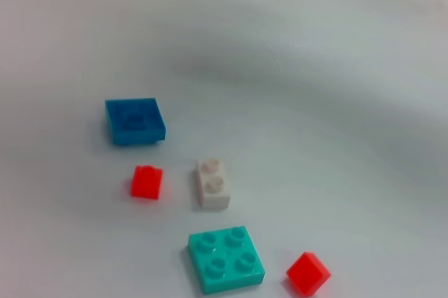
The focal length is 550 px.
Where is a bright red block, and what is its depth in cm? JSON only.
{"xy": [308, 273], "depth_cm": 27.6}
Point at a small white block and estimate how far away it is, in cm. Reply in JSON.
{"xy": [210, 171], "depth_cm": 31.7}
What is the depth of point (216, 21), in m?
0.462
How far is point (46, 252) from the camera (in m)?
0.272
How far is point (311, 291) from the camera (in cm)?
27.7
